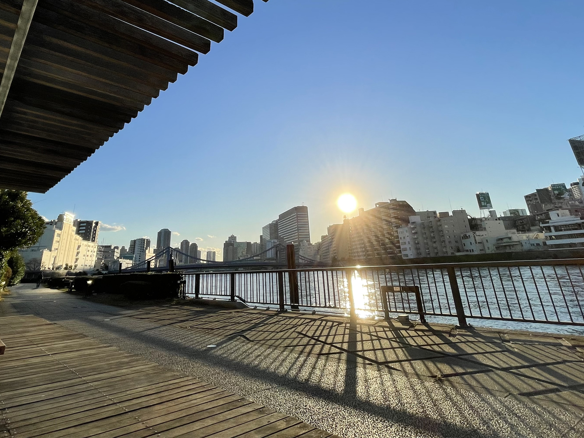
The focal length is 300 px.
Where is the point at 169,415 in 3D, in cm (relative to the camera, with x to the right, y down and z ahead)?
(-85, 133, 194)

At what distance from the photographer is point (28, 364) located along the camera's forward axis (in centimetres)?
291

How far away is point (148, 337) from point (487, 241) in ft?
309

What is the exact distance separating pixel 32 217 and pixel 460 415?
57.4 ft

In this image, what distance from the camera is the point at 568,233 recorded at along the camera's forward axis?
69.8 metres

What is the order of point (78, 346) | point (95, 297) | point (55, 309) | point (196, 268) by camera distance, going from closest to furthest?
1. point (78, 346)
2. point (55, 309)
3. point (95, 297)
4. point (196, 268)

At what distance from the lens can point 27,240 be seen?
43.6 feet

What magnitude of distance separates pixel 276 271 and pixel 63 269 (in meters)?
79.2

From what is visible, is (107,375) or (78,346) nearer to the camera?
(107,375)

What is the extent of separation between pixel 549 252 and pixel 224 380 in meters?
77.3

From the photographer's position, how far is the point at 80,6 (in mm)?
2097

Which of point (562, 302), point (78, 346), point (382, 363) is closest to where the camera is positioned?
point (382, 363)

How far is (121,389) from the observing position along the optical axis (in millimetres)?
2335

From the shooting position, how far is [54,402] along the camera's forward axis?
2073 mm

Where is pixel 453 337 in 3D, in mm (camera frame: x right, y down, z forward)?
(2079, 1566, 4076)

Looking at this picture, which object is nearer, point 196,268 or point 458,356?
point 458,356

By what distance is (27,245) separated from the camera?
13.6 metres

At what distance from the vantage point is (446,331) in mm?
4430

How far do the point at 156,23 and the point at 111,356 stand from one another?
347 centimetres

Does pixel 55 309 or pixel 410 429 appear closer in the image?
pixel 410 429

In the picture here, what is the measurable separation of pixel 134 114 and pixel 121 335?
3353 millimetres

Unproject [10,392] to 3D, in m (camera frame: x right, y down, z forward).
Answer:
(-2.32, 1.42, 2.22)

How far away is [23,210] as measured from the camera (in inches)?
485
